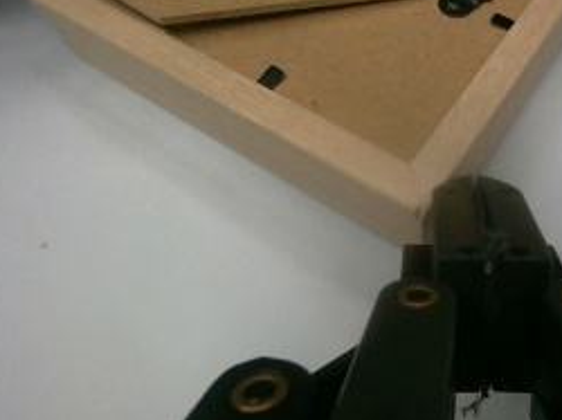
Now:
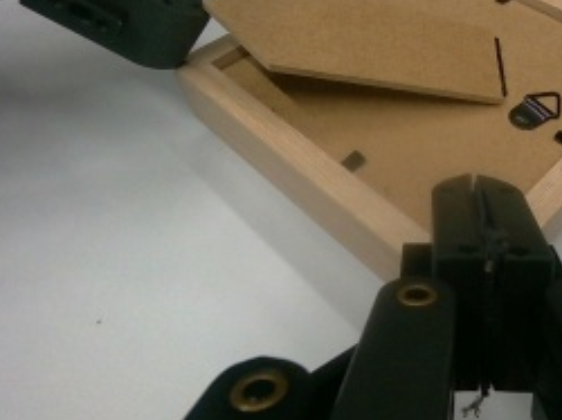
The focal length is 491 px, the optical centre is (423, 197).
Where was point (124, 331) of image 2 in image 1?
[70, 256]
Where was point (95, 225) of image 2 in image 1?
[35, 144]
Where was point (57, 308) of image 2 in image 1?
out of view
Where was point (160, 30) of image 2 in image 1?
moved
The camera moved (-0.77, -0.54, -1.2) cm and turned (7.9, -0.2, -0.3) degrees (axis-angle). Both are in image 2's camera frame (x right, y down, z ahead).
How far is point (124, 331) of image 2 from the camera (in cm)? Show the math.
In image 1: (70, 256)
Lens distortion: small
Corrected for the turn = (70, 256) rotated by (-7.9, 0.2, 0.3) degrees = (63, 324)
Parallax in x = 63 - 124 = -61 px
Pixels from centre = 63 - 423 = -360 px
Depth = (focal length * move right - pixels from centre * move ahead) / parallax = (491 * (-0.77) - (-360) * (-1.2)) / (-61) = (-378.07 - 432) / (-61) = -810.07 / (-61) = 13.3 cm
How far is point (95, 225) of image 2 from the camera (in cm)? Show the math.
In image 1: (35, 144)
Lens distortion: small
Corrected for the turn = (35, 144) rotated by (-7.9, 0.2, 0.3) degrees = (40, 210)
Parallax in x = 40 - 95 = -55 px
Pixels from centre = 40 - 423 = -383 px
Depth = (focal length * move right - pixels from centre * move ahead) / parallax = (491 * (-0.77) - (-383) * (-1.2)) / (-55) = (-378.07 - 459.6) / (-55) = -837.67 / (-55) = 15.2 cm
